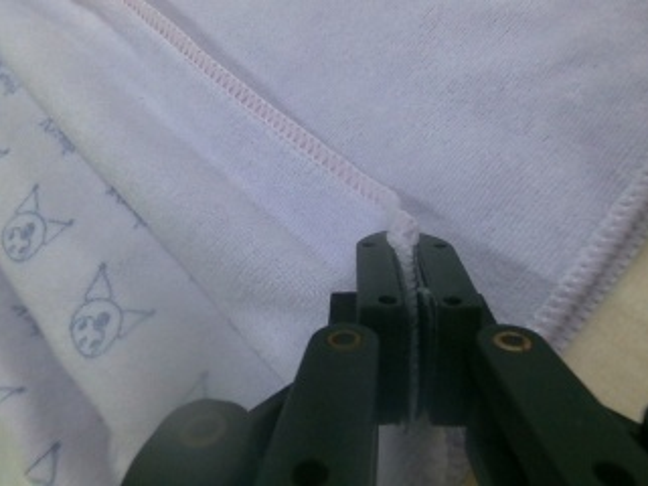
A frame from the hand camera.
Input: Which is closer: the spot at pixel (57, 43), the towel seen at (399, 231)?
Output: The towel seen at (399, 231).
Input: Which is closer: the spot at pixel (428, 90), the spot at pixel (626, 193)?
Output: The spot at pixel (626, 193).
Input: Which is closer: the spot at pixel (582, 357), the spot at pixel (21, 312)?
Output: The spot at pixel (582, 357).
